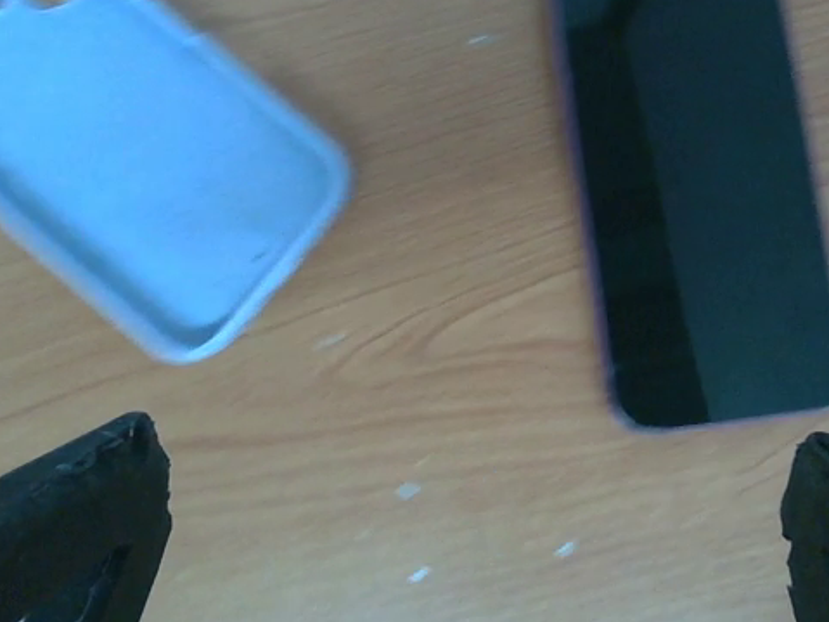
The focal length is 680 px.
> what in-plane offset gets the end effector aligned with the phone case at [90, 120] in the wrist cam view
117mm to the left, 6mm up
> depth of the phone case at [90, 120]
203mm
